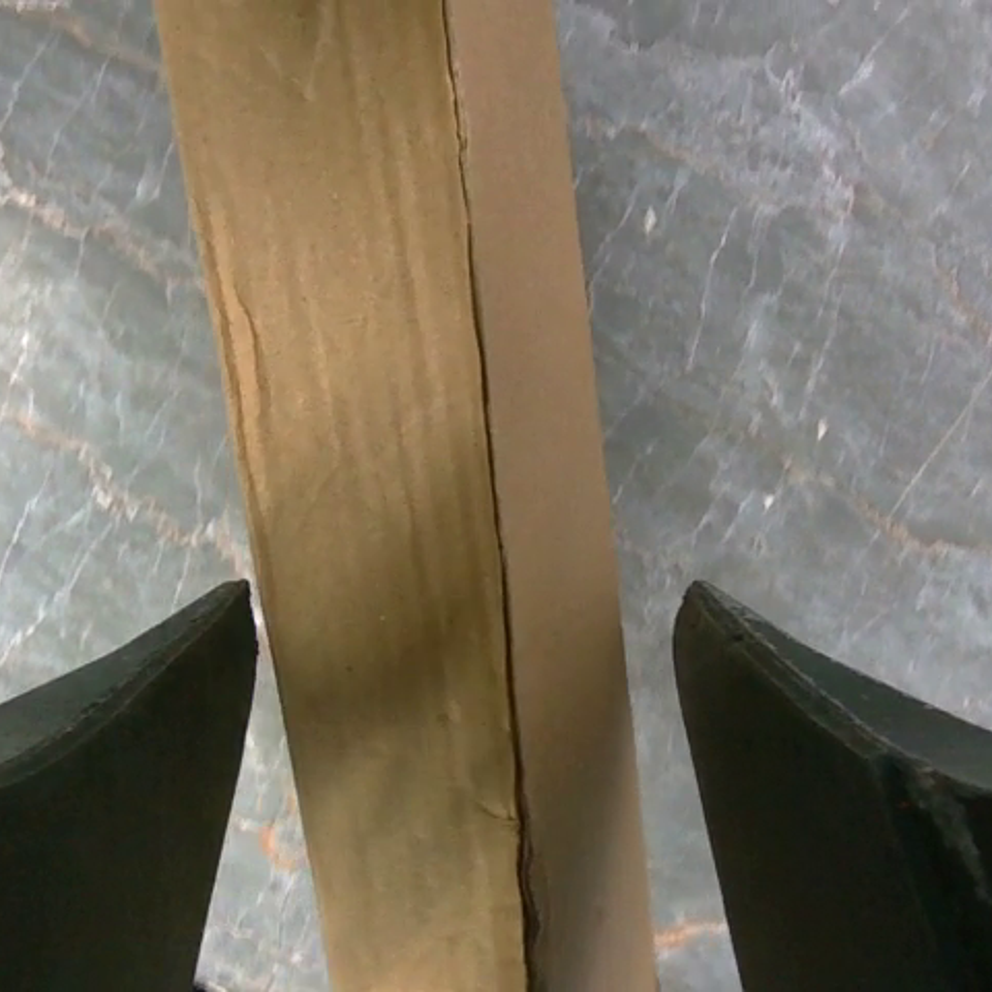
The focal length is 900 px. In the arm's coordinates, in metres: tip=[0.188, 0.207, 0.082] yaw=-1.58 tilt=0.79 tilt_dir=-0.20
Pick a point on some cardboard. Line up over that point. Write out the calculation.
Cardboard: pixel (370, 114)
Where the gripper would land: (463, 599)
Gap right in the image: about -0.016 m
Gap up in the image: about 0.070 m
Image right, in the arm's axes = (cos(yaw), sin(yaw)) = (cos(-1.58), sin(-1.58)) = (-0.009, -1.000)
Image up, in the arm's axes = (-sin(yaw), cos(yaw)) = (1.000, -0.009)
Move = gap right * image right + gap up * image up = -0.016 * (-0.009, -1.000) + 0.070 * (1.000, -0.009) = (0.070, 0.015) m
Target = tip + move = (0.188, 0.207) + (0.070, 0.015) = (0.258, 0.222) m
Distance to move = sqrt(0.070^2 + 0.015^2) = 0.072 m
Lined up already (within 0.02 m)? 0.072 >= 0.02, so no
